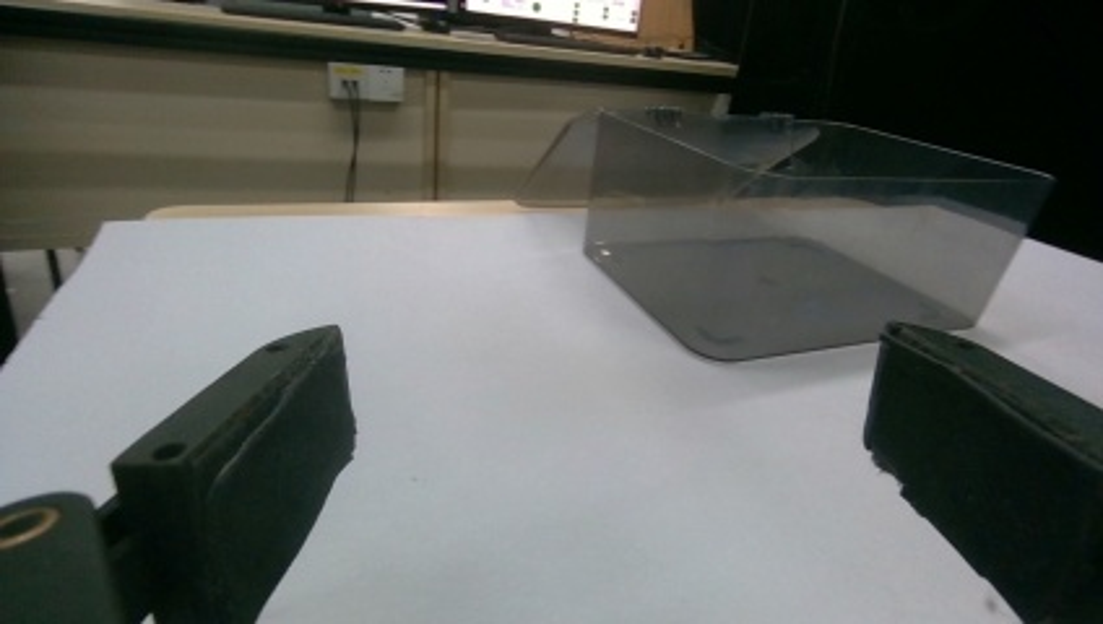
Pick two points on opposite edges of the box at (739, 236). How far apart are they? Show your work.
Physical size: about 25.8 cm
Endpoints: (587, 226), (1012, 256)
Size in pixels = sqrt((1012 - 587)^2 + (256 - 226)^2) = 426 px
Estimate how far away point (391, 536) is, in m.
0.172
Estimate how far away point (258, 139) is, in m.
1.300
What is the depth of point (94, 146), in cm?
118.7
